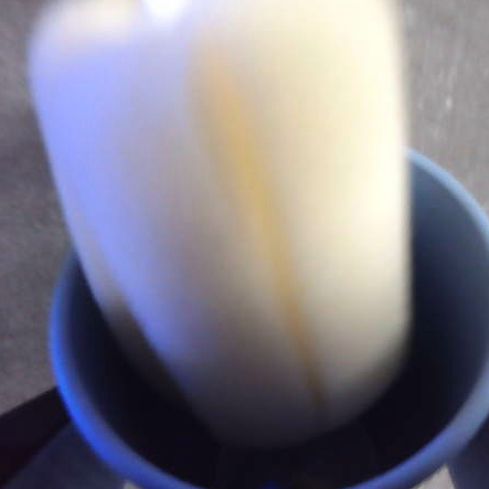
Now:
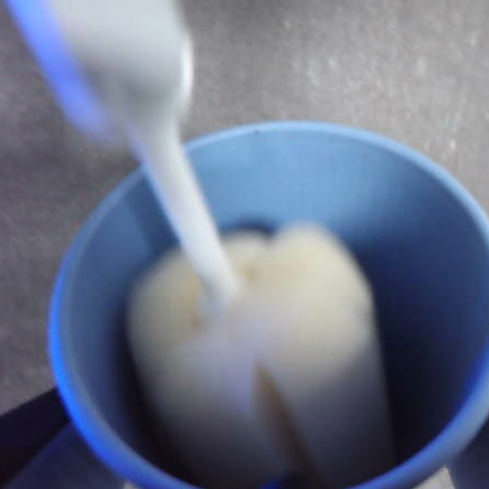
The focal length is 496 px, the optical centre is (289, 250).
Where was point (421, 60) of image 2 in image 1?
[410, 7]
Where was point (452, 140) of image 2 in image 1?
[447, 98]
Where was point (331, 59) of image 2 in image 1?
hidden
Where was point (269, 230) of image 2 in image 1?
hidden
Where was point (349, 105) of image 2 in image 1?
hidden
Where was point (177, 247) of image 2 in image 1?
hidden
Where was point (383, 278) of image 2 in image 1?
hidden
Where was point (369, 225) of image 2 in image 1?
hidden
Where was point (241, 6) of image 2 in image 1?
out of view
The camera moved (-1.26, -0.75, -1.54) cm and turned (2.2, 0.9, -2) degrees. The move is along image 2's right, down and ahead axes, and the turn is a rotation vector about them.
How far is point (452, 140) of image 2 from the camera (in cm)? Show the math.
Same point in image 1: (447, 98)
Lens distortion: small
Without the rotation = (447, 98) rotated by (-2.2, -0.9, 2) degrees = (442, 125)
Shift in y = 125 - 140 = -15 px
Pixels from centre = 125 - 250 = -125 px
Depth = (focal length · move down - pixels from centre · move ahead) / shift = (496 · (-0.75) - (-125) · (-1.54)) / (-15) = (-372 - 192.5) / (-15) = -564.5 / (-15) = 37.6 cm
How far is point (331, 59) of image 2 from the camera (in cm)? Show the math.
Same point in image 1: hidden, so can't triangulate
Estimated depth ≈ 25.2 cm
